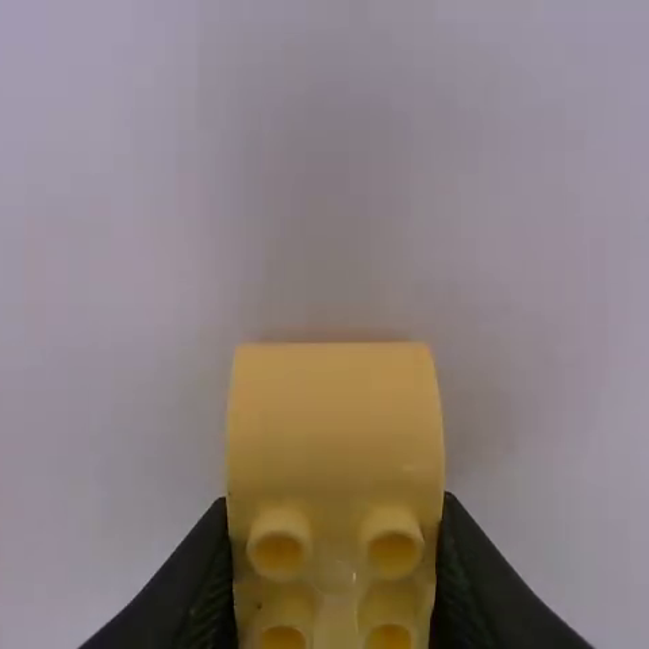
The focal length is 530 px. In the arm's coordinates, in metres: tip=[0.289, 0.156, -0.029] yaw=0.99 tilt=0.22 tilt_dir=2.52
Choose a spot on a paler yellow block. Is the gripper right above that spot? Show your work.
Paler yellow block: at (337, 438)
Going straight down, the gripper lands at: (332, 525)
Error right in the image ≈ 0.000 m
Error up in the image ≈ 0.023 m
Image right, in the arm's axes = (cos(yaw), sin(yaw)) = (cos(0.99), sin(0.99)) = (0.549, 0.836)
Image up, in the arm's axes = (-sin(yaw), cos(yaw)) = (-0.836, 0.549)
Move = error right * image right + error up * image up = 0.000 * (0.549, 0.836) + 0.023 * (-0.836, 0.549) = (-0.019, 0.013) m
Target = tip + move = (0.289, 0.156) + (-0.019, 0.013) = (0.270, 0.169) m
Distance to move = sqrt((-0.019)^2 + 0.013^2) = 0.023 m
Lined up (within 0.02 m)? 0.023 >= 0.02, so no
